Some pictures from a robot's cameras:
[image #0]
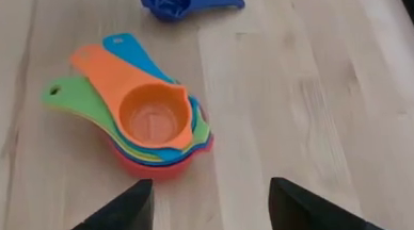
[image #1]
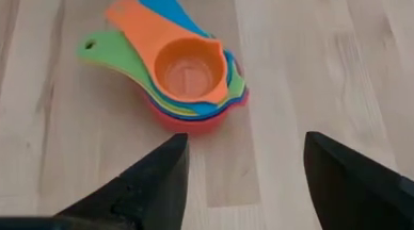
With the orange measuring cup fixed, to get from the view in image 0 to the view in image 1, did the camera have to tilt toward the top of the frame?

no

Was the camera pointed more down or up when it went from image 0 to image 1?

down

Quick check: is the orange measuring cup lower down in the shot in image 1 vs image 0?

no

